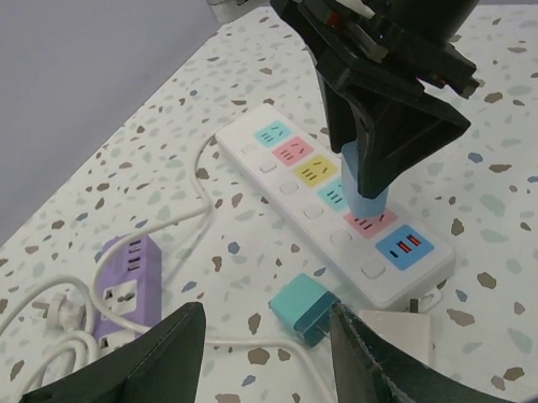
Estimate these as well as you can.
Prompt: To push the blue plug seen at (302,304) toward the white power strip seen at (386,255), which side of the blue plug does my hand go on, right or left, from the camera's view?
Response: Left.

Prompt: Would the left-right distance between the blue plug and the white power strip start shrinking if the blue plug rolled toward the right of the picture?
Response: Yes.

